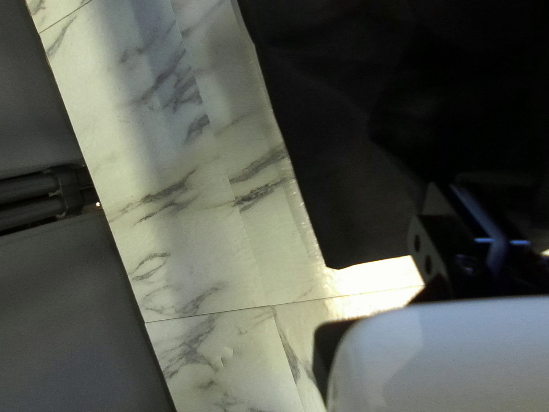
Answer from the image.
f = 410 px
Question: What's the depth of point (x=248, y=227) in this frame?
A. 0.18m
B. 0.76m
C. 0.09m
D. 0.37m
Answer: D

Question: Check: point (x=81, y=105) nearer than 0.3m to camera?
A. Yes
B. No
Answer: B

Question: Please identify which of point (x=490, y=382) and point (x=423, y=294) is nearest the camera.
A. point (x=423, y=294)
B. point (x=490, y=382)
Answer: B

Question: Say whether point (x=145, y=303) sits closer to the lens than point (x=516, y=300) does.
A. Yes
B. No
Answer: B

Question: Find out if point (x=287, y=140) is farther than 0.4m from the camera
A. Yes
B. No
Answer: B

Question: What's the length of the vector from point (x=516, y=300) to point (x=287, y=140)?
A. 0.17m
B. 0.25m
Answer: B

